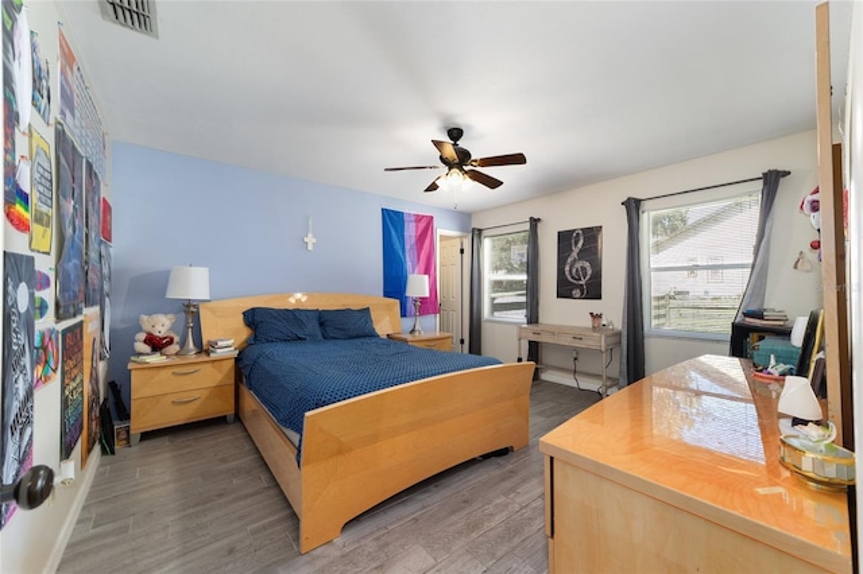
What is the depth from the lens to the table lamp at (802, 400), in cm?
94.3
